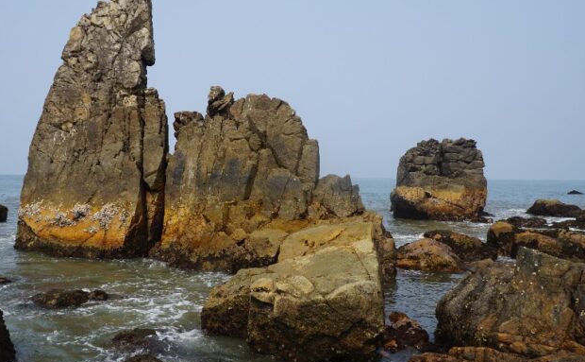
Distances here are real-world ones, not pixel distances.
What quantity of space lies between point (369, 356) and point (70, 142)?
21.4 metres

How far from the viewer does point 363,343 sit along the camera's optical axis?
1342cm

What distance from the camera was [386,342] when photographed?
14.9 metres

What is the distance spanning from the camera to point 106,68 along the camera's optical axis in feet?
96.1

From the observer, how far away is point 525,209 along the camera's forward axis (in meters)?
77.8

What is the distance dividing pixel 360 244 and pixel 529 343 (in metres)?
5.30

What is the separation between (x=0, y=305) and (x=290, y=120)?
16904mm

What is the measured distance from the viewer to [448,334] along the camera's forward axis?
14.5m

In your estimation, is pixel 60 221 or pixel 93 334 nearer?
pixel 93 334

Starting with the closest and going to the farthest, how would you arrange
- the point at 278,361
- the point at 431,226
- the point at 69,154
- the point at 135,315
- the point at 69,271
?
the point at 278,361 < the point at 135,315 < the point at 69,271 < the point at 69,154 < the point at 431,226

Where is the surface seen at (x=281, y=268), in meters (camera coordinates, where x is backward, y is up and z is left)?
(-15.28, -2.50, 0.32)

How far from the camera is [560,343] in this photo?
1250 cm

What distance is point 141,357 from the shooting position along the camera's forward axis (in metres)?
12.5

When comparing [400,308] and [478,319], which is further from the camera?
[400,308]

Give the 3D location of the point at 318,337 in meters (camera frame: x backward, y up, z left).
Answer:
(-13.44, -3.90, -0.63)

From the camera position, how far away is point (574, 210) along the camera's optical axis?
208ft

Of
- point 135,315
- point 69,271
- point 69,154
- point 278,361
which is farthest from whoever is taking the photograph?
point 69,154

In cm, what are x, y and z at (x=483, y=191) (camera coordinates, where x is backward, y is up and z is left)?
(-5761, -107, -2023)

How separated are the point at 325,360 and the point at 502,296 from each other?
4.79 meters

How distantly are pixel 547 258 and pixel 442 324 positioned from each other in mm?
3239

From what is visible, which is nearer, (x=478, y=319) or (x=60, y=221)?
(x=478, y=319)

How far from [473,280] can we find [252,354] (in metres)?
6.42

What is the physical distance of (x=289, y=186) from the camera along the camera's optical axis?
2718 cm
